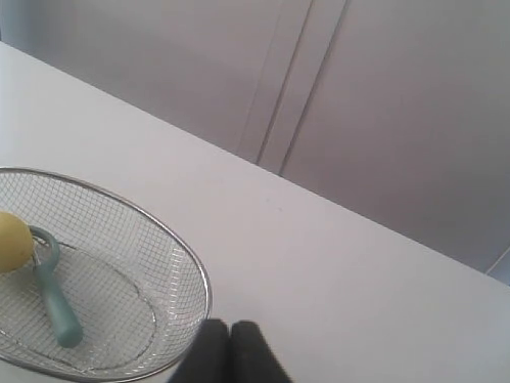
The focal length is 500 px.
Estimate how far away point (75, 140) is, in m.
0.717
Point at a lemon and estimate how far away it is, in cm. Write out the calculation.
Position in the image: (0, 238)
Opposite edges: (1, 211), (1, 271)
Span in pixels = 271 - 211 = 60 px
Physical span ≈ 5.9 cm
Depth = focal length × physical span / span in pixels = 500 × 5.9 / 60 = 49.2 cm
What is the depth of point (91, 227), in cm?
57.2
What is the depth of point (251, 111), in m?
1.247
